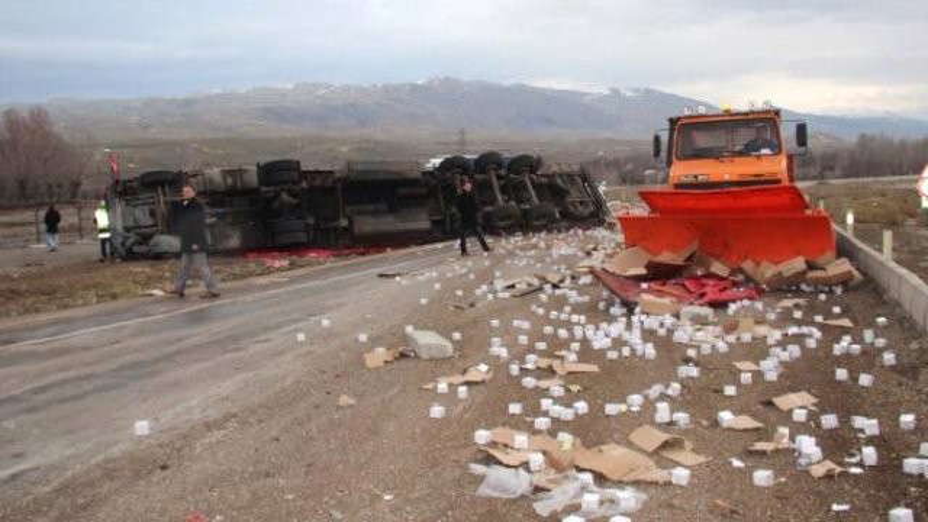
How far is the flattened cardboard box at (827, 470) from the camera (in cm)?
566.0
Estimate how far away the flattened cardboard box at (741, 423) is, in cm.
661.7
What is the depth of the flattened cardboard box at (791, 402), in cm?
711.3
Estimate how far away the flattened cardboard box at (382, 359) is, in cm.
920.3
